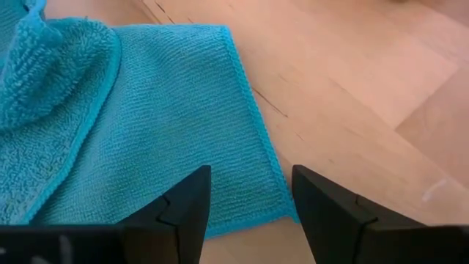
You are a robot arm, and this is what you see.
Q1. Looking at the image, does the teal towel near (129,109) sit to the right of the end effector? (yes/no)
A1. No

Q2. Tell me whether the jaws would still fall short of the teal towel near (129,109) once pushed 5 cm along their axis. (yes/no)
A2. No

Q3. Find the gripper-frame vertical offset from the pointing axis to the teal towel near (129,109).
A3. 2.3 cm up

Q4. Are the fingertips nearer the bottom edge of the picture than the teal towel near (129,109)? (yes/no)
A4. Yes

